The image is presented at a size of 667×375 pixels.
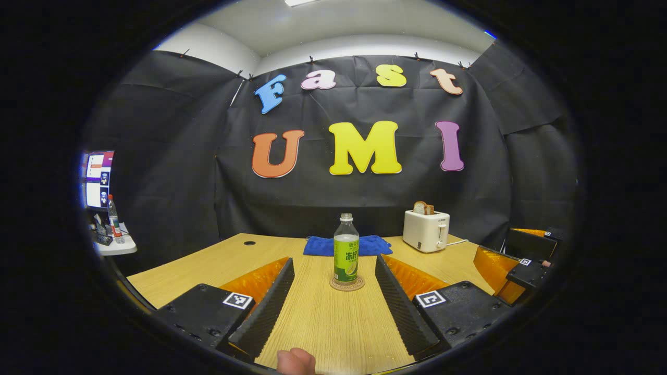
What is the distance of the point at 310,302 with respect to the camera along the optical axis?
10.77 inches

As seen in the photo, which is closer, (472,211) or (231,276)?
(231,276)

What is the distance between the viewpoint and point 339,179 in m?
0.75

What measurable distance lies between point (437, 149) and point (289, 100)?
87.9 cm

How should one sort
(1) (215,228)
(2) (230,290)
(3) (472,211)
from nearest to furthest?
1. (2) (230,290)
2. (3) (472,211)
3. (1) (215,228)

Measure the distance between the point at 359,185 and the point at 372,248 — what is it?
0.31m

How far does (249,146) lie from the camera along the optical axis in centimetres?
80.8

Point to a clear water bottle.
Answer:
(346, 252)

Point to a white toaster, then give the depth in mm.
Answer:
(426, 230), 490 mm

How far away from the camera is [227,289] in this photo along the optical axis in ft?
0.24

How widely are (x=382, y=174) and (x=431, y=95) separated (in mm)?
636

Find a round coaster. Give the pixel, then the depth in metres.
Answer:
[346,284], 0.338 metres

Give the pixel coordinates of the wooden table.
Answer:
(323, 328)

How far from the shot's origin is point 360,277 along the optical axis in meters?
0.38

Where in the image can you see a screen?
[96,179]

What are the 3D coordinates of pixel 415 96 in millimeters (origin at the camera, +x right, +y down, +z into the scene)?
(465, -603, 703)

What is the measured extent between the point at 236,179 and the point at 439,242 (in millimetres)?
987

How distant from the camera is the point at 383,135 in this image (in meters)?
0.73

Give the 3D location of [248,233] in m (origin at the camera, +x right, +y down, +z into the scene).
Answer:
(-0.459, 0.270, 0.783)

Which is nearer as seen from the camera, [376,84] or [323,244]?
[323,244]

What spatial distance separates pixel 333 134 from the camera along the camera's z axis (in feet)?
2.54

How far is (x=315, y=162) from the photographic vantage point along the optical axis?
2.521 feet
